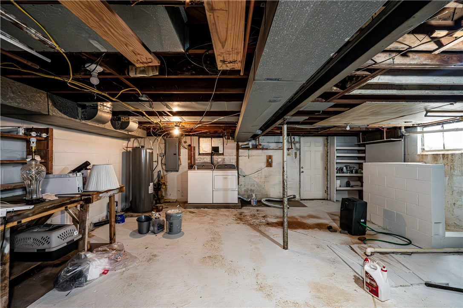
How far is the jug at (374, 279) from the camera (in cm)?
182.8
